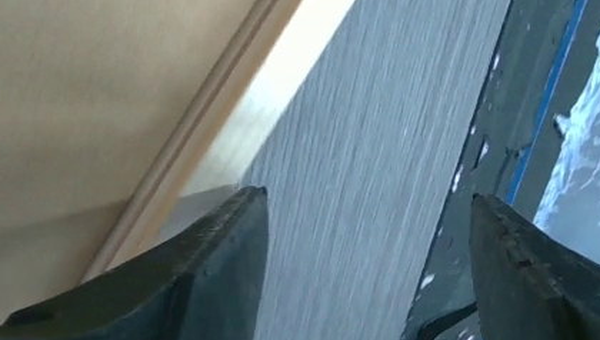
Which is closer: the spot at pixel x=77, y=39, the spot at pixel x=47, y=289?

the spot at pixel x=77, y=39

How far away from the viewer does the spot at pixel x=372, y=322 sit? (in millimeters)

approx. 282 millimeters

Calculate the distance from the spot at pixel x=77, y=39 to the spot at pixel x=27, y=153. (in millimeters)

approx. 26 millimeters

Please tell me the depth of the spot at pixel x=70, y=110 as seen from the camera. (in millimeters)

approx. 134 millimeters

